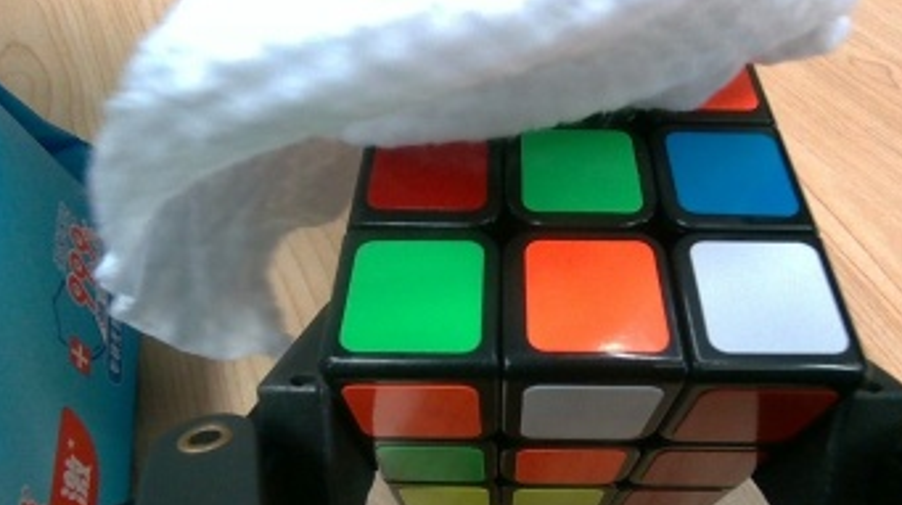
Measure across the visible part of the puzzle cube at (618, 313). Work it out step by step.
True span ≈ 6.0 cm
Edge pixels: (326, 377), (830, 267)
Span in pixels = √((830 - 326)² + (377 - 267)²) = 516 px
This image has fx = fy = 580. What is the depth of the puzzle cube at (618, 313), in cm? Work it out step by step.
Distance from the camera = focal length · true span / span in pixels = 580 · 6.0 / 516 = 6.7 cm
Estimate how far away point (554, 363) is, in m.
0.061
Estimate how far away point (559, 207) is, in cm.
7.2
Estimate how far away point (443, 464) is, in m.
0.080
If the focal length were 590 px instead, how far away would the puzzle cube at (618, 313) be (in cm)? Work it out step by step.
Distance from the camera = focal length · true span / span in pixels = 590 · 6.0 / 516 = 6.9 cm
